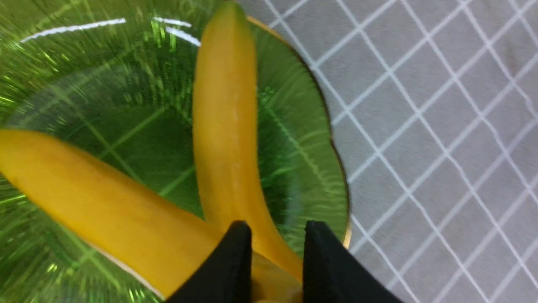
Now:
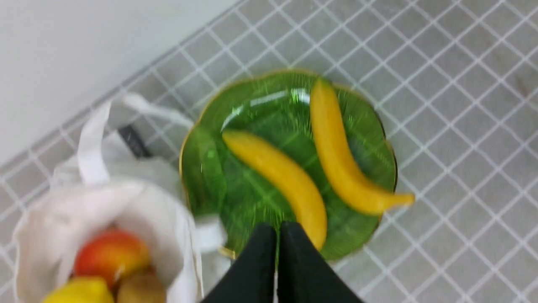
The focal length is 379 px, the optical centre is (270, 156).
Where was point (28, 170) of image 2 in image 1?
out of view
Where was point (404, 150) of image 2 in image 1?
[349, 153]
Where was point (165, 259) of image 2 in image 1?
out of view
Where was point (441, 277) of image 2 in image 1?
out of view
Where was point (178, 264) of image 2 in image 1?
out of view
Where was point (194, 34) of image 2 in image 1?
out of view
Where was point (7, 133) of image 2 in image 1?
out of view
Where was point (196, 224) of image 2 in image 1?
out of view
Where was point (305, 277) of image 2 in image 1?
on the gripper
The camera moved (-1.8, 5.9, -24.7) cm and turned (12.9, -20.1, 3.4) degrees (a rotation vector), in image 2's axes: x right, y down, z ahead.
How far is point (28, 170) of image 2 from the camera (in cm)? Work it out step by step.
Same point in image 1: out of view, so can't triangulate
Depth by eye ≈ 49.0 cm
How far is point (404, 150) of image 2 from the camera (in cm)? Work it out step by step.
Same point in image 1: (349, 153)
Lens distortion: small
With the camera's turn undone = (349, 153) rotated by (-12.9, 20.1, -3.4) degrees = (513, 237)
Parallax in x = 513 - 404 = 109 px
Pixels from centre = 513 - 270 = 243 px
Depth = (focal length · move right - pixels from centre · move ahead) / parallax = (379 · (-1.8) - 243 · (-24.7)) / 109 = (-682.2 - (-6002.1)) / 109 = 5319.9 / 109 = 48.8 cm
